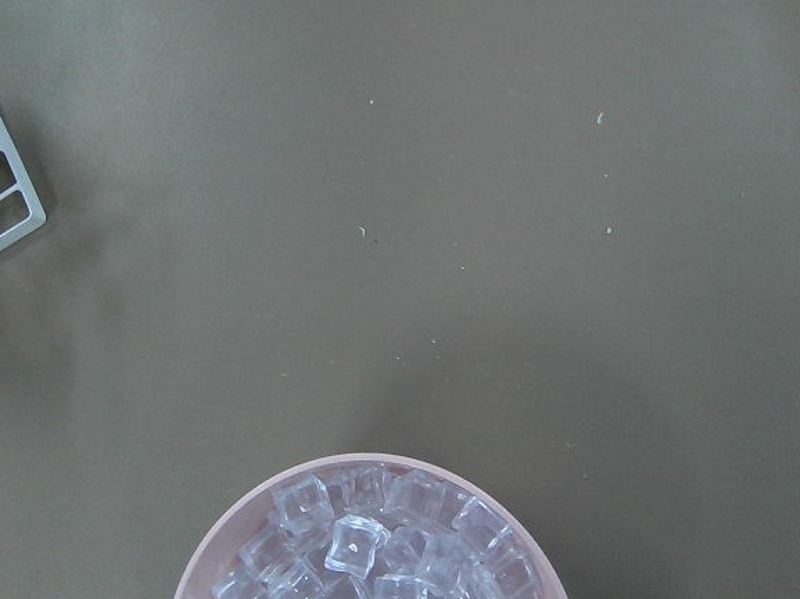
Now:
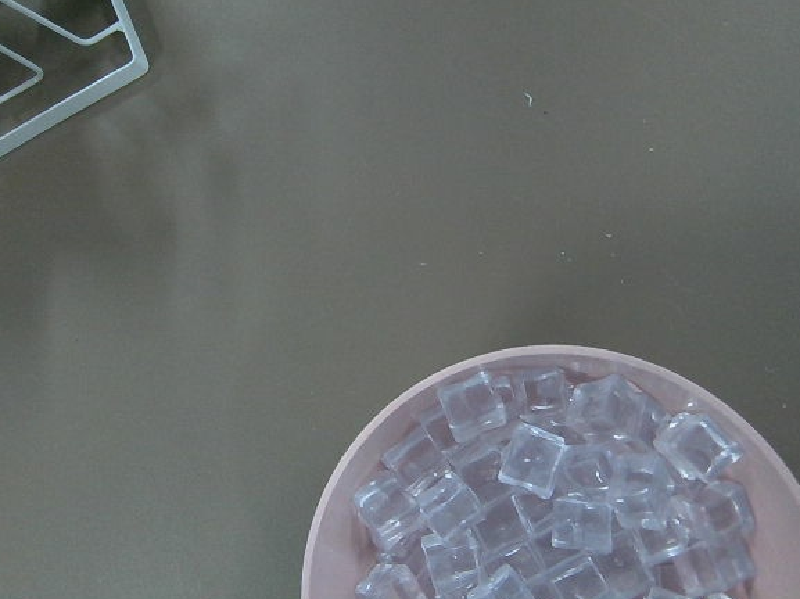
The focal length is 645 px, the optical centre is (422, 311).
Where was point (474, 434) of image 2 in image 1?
[310, 526]
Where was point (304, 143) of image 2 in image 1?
[179, 277]
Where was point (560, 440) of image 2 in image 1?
[378, 528]
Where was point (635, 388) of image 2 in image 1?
[437, 478]
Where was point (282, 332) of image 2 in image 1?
[168, 441]
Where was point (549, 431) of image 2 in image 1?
[373, 520]
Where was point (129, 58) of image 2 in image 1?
[28, 213]
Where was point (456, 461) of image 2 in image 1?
[300, 549]
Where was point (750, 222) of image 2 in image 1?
[546, 323]
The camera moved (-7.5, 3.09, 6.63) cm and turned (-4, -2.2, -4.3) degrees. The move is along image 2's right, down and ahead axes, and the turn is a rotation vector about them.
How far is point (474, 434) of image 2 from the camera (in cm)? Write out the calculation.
In image 1: (310, 526)
Lens distortion: small
Corrected for the turn = (310, 526) rotated by (4, 2.2, 4.3) degrees = (324, 468)
Parallax in x = 324 - 474 = -150 px
Pixels from centre = 324 - 422 = -98 px
Depth = (focal length × move right - pixels from centre × move ahead) / parallax = (645 × (-7.5) - (-98) × 6.63) / (-150) = (-4837.5 - (-649.74)) / (-150) = -4187.76 / (-150) = 27.9 cm
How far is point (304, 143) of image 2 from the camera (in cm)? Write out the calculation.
In image 1: (179, 277)
Lens distortion: small
Corrected for the turn = (179, 277) rotated by (4, 2.2, 4.3) degrees = (210, 215)
Parallax in x = 210 - 304 = -94 px
Pixels from centre = 210 - 422 = -212 px
Depth = (focal length × move right - pixels from centre × move ahead) / parallax = (645 × (-7.5) - (-212) × 6.63) / (-94) = (-4837.5 - (-1405.56)) / (-94) = -3431.94 / (-94) = 36.5 cm
